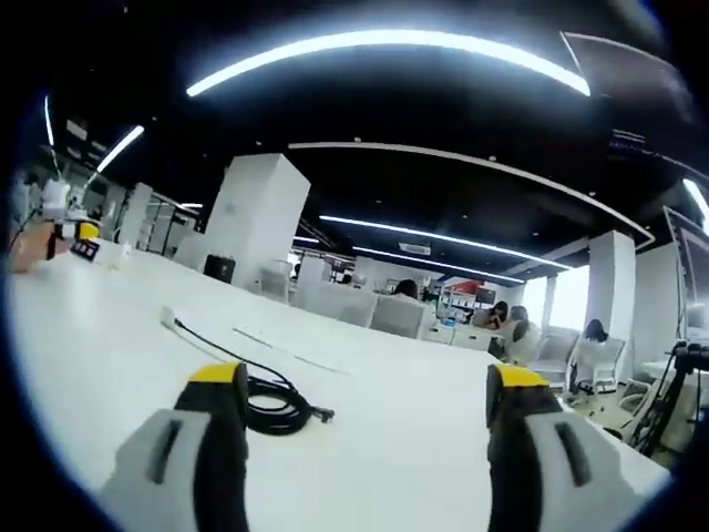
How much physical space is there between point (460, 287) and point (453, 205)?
6.819 ft

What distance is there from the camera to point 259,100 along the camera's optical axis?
2070 millimetres

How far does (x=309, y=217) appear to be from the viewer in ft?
16.787

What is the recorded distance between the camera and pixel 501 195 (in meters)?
2.928

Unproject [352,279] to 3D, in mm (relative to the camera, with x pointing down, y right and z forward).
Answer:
(263, -233, 4968)

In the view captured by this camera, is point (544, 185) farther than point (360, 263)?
No

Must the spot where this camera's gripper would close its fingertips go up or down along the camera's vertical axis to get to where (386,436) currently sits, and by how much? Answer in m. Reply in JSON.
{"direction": "down", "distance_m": 0.129}

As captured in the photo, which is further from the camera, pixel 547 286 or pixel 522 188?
pixel 547 286

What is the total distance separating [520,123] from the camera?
160.9 centimetres

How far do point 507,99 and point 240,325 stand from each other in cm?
250.1

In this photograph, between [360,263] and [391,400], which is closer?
[391,400]

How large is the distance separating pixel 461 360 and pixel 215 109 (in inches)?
146.93

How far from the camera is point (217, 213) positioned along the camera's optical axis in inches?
123.41

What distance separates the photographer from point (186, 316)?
40.3cm

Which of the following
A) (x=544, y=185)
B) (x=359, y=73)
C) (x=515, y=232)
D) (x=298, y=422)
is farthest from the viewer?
(x=515, y=232)

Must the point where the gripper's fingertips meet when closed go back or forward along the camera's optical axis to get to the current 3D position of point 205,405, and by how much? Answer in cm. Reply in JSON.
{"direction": "back", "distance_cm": 6.6}

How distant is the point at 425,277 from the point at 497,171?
9.467 ft

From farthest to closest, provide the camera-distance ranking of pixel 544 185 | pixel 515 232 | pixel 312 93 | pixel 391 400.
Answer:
pixel 515 232 > pixel 544 185 > pixel 312 93 > pixel 391 400

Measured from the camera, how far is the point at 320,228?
5.185 meters

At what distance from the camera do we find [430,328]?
218.5 cm

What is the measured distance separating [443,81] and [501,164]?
4.213 ft

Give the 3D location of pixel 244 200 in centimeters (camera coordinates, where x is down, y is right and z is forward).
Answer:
(-100.7, -178.4, 306.1)

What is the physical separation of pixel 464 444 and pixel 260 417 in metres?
0.224

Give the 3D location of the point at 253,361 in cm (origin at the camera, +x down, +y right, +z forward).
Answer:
(14.6, -17.1, 31.1)

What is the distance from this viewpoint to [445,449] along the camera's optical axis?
0.184 metres

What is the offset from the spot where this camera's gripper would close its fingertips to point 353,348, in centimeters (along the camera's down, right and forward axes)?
(16.0, -3.7, 46.7)

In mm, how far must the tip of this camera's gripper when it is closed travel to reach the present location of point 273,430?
145
